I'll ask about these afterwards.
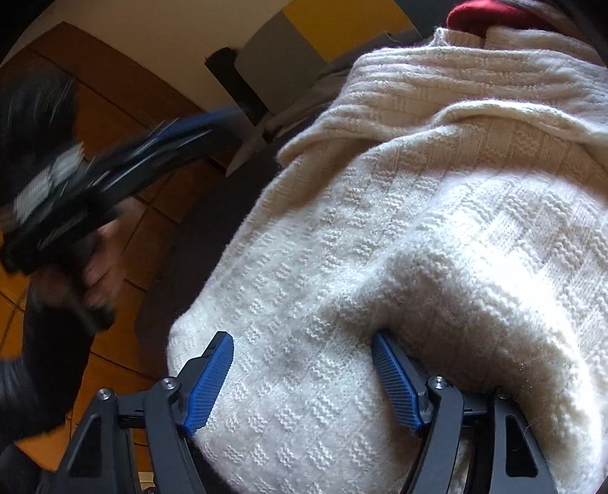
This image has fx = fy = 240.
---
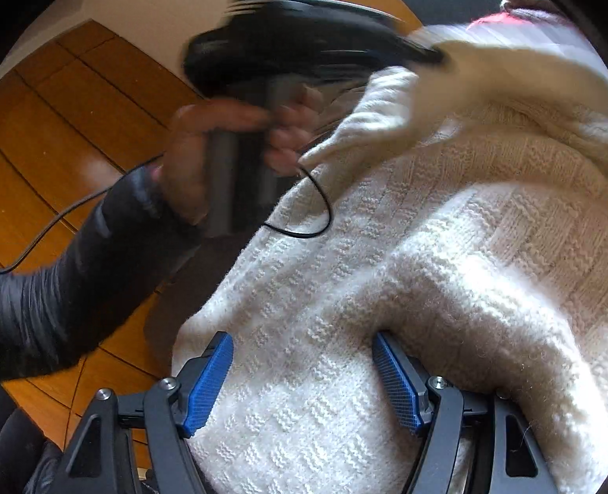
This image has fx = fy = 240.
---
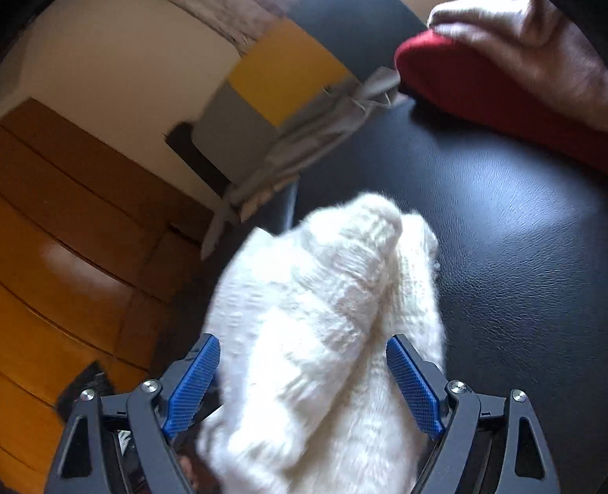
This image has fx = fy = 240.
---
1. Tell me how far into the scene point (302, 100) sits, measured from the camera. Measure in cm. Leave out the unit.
81.3
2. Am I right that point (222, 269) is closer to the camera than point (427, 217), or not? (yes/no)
No
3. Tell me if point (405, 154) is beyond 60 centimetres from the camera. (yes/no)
No
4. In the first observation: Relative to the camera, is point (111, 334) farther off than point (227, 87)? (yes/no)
No
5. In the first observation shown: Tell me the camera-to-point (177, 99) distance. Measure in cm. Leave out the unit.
111.9
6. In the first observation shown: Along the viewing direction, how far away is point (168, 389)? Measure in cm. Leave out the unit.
6.3
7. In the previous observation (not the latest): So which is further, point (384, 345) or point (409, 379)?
point (384, 345)
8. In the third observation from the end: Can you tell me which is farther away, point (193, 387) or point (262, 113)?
point (262, 113)
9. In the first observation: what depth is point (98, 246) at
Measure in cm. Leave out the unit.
12.8
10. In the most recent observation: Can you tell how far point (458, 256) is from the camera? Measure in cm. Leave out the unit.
16.5
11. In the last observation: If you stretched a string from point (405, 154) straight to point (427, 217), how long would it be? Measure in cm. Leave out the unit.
11.8
